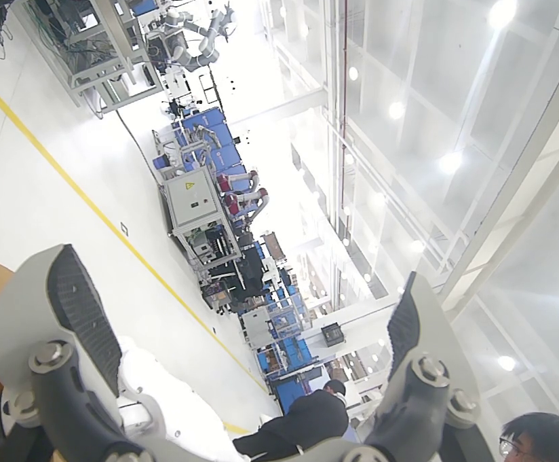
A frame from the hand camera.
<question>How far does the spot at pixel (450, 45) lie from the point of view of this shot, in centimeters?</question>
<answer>Approx. 623.0 cm.</answer>
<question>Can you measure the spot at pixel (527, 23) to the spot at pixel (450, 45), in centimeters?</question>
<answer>Approx. 148.0 cm.</answer>
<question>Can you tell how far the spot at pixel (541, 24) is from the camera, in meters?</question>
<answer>Approx. 4.708 m.</answer>
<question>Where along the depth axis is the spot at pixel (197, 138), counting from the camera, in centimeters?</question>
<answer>Approx. 680.2 cm.</answer>
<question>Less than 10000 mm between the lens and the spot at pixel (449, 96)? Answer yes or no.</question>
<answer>Yes.</answer>
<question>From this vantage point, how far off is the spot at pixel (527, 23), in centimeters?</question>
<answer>Approx. 488.1 cm.</answer>
